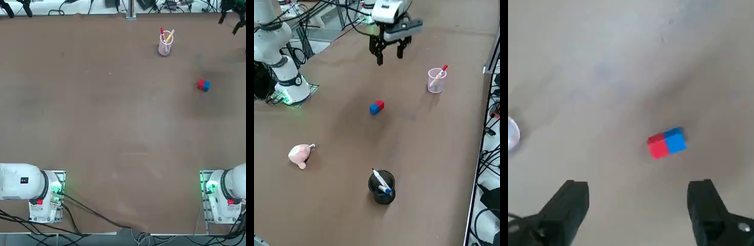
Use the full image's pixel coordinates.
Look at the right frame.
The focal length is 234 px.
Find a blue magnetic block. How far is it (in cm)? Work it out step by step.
Pixel: (675, 139)
Opposite edges: (671, 129), (678, 150)
Span in the image = sqrt((678 - 671)^2 + (150 - 129)^2) = 22 px
True span: about 4.4 cm
Depth = focal length * true span / span in the image = 234 * 4.4 / 22 = 46.8 cm
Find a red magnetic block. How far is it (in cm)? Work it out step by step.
Pixel: (658, 146)
Opposite edges: (654, 135), (661, 157)
Span in the image = sqrt((661 - 654)^2 + (157 - 135)^2) = 23 px
True span: about 4.5 cm
Depth = focal length * true span / span in the image = 234 * 4.5 / 23 = 45.8 cm
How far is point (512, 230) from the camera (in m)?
0.09
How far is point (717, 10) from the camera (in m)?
0.43
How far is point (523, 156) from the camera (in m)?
0.49
